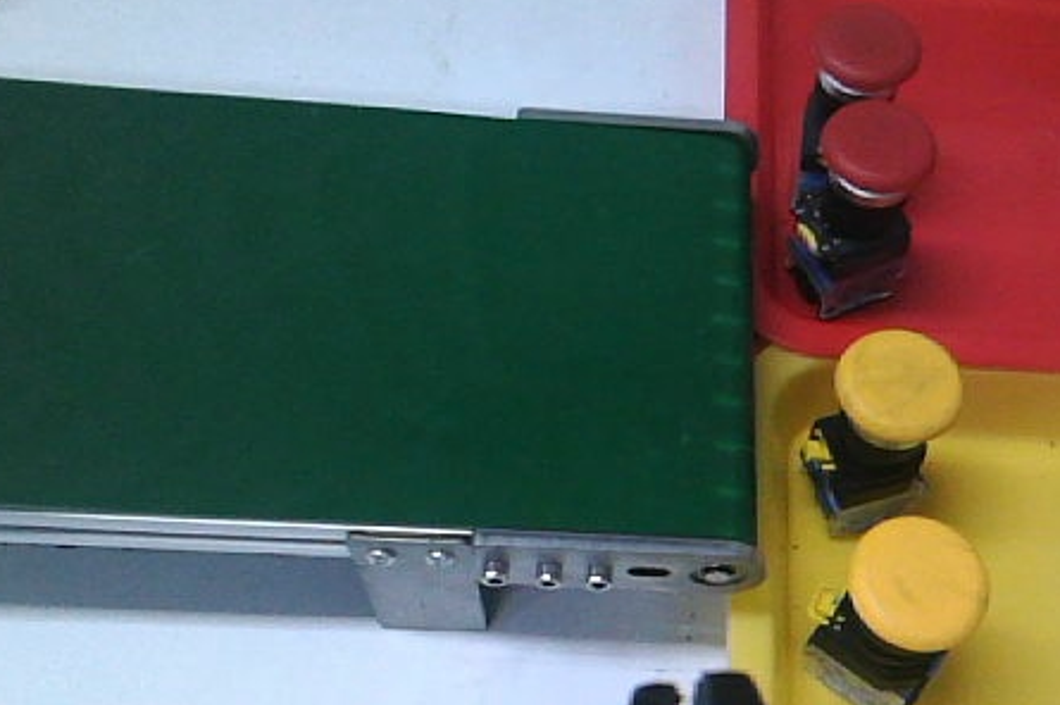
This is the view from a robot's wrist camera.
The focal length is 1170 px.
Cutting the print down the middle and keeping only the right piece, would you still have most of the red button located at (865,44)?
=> Yes
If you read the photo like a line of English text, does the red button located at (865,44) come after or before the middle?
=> After
